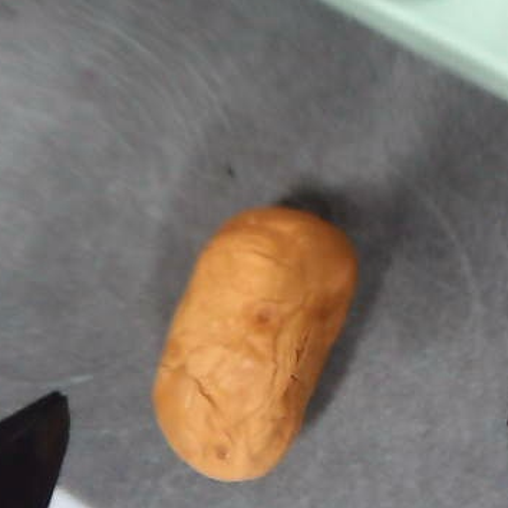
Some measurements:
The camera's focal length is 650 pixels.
- Work out how far the potato is from the camera's viewpoint. Answer in a sentence.
- The potato has a depth from the camera of 19.3 centimeters.
- pointing line of jaws within 3 centimeters of the potato
True or false?
- True.
